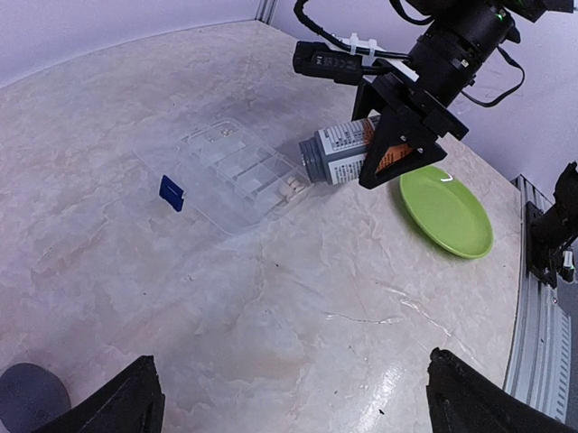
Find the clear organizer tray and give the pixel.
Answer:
(237, 167)

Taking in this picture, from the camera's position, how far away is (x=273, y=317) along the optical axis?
0.232m

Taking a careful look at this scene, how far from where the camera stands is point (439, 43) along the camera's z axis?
0.687 feet

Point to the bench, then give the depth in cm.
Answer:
(316, 298), 25.3 cm

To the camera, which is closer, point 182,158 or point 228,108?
point 182,158

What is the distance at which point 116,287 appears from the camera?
207 millimetres

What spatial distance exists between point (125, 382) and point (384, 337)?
0.219 metres

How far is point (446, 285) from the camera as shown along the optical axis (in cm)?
30.5

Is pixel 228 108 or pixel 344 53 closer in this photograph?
pixel 344 53

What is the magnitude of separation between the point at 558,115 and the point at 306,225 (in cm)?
60.5

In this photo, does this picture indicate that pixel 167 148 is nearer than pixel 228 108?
Yes

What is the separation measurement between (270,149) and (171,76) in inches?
7.73

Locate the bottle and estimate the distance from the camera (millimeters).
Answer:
(341, 149), 266 millimeters

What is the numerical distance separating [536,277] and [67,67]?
0.760 meters

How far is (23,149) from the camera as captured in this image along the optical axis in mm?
250

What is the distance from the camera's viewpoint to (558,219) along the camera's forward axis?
1.207 ft

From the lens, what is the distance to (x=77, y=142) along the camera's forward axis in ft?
0.913

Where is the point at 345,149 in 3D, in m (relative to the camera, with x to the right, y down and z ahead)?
(0.047, -0.058, 0.266)

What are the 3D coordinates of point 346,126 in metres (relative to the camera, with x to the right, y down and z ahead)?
(0.050, -0.080, 0.272)

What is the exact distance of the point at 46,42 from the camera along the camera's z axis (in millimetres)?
339
